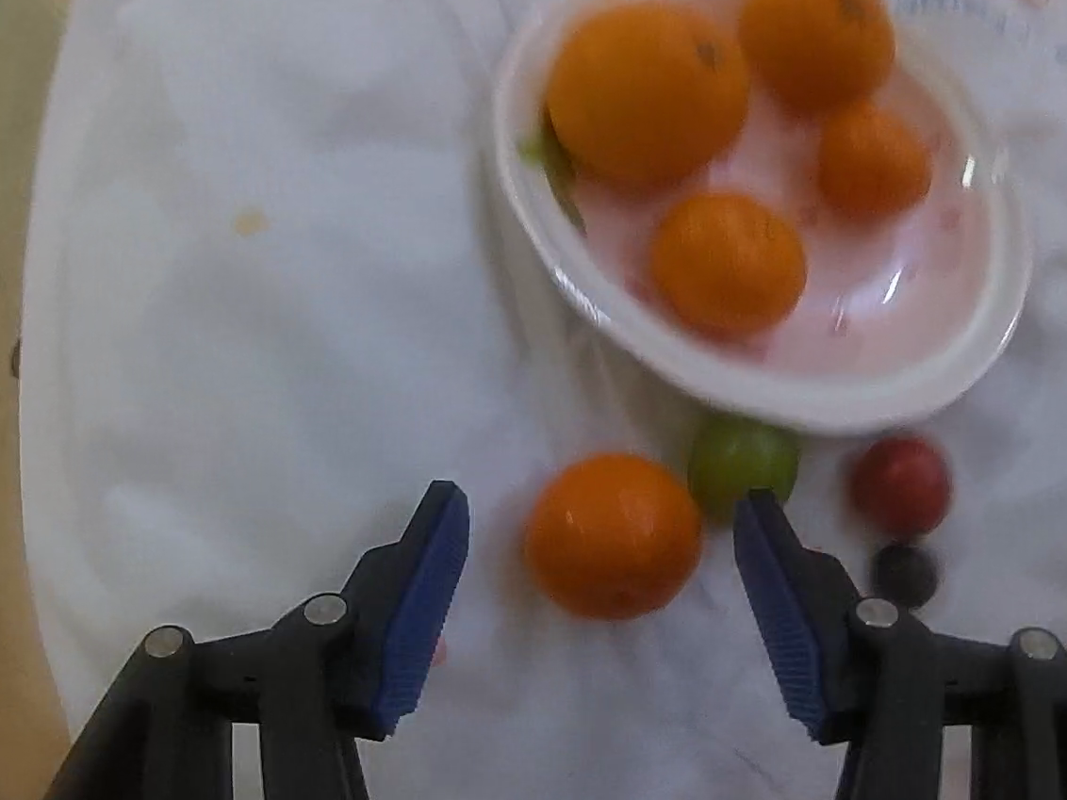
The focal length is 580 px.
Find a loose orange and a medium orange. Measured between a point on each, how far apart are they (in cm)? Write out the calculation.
Loose orange: pixel (613, 536), depth ≈ 12.1 cm
Medium orange: pixel (729, 275), depth ≈ 14.9 cm
Gap in the image plane ≈ 6.7 cm
Depth gap = 14.9 − 12.1 = 2.8 cm
Total distance = √(gap in the image plane² + depth gap²) = √(6.7² + 2.8²) = 7.3 cm
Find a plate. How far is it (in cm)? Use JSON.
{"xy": [997, 313], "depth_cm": 16.3}
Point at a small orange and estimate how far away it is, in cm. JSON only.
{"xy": [872, 162], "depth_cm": 16.7}
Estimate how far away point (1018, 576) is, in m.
0.153
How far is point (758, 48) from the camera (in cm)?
18.3
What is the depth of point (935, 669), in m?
0.060
